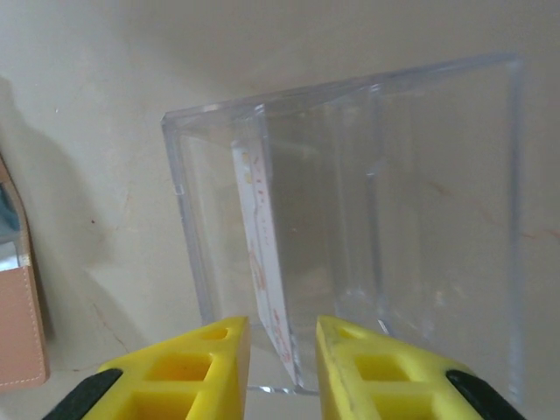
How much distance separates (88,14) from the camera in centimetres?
14.8

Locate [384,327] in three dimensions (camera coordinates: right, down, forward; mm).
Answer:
(52, 57, 167)

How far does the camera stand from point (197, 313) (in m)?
0.175

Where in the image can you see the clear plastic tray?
(437,175)

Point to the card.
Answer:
[261, 254]

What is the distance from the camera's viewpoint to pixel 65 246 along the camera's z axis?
0.569 feet

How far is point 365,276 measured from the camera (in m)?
0.162

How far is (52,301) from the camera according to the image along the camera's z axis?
18.1 cm

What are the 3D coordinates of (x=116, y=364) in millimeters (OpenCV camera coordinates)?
(-31, 30, 66)

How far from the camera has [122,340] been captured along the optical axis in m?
0.182

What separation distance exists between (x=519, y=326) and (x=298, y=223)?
0.378ft

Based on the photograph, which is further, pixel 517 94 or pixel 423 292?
pixel 423 292

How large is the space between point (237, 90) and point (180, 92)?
26 mm

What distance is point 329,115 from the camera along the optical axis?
0.147m

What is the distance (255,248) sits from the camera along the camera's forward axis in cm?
16.0

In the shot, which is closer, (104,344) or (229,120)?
(229,120)

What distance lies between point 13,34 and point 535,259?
0.255 meters

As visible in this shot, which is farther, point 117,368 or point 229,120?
point 229,120

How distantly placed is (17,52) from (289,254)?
0.154m
